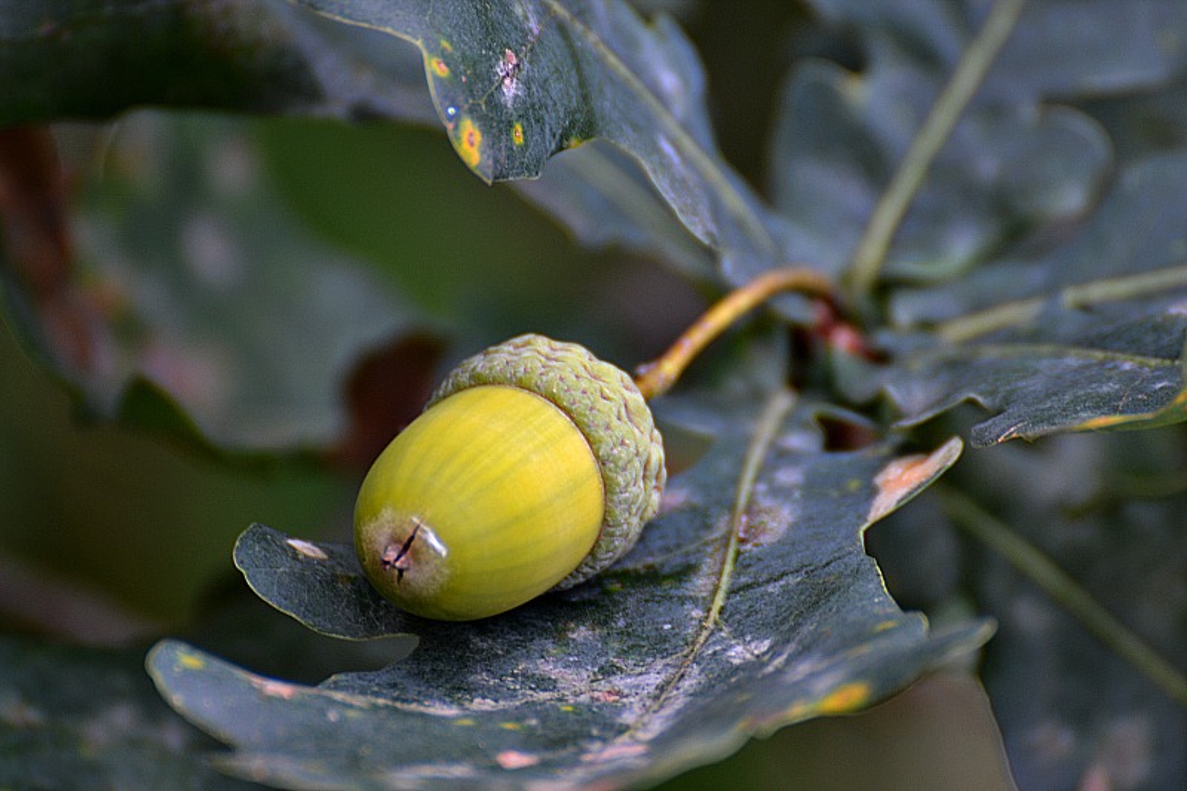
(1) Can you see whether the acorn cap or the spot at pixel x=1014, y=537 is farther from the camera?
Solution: the spot at pixel x=1014, y=537
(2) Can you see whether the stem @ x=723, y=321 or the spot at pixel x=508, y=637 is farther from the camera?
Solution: the stem @ x=723, y=321
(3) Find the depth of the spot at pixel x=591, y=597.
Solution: 116 mm
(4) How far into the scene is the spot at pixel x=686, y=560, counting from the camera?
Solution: 119 mm
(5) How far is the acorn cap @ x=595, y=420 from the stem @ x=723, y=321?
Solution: 22 mm
